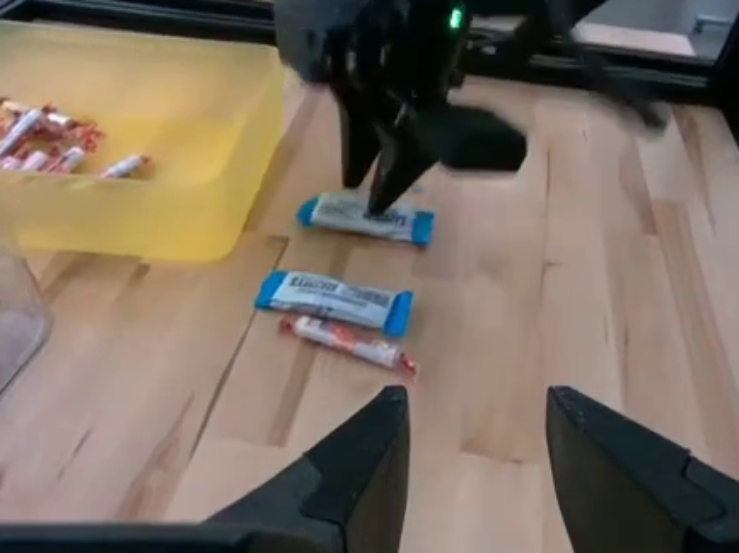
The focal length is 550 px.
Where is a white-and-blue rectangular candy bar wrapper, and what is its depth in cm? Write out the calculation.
Position in the image: (297, 291)
Edges: (261, 287), (408, 314)
Apparent size = sqrt((408 - 261)^2 + (314 - 287)^2) = 149 px
Real size: about 9.3 cm
Depth = focal length * real size / apparent size = 550 * 9.3 / 149 = 34.3 cm
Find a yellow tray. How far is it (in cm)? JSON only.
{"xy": [180, 96], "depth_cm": 46.5}
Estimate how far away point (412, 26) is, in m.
0.295
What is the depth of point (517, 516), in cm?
26.5
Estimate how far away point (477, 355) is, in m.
0.328
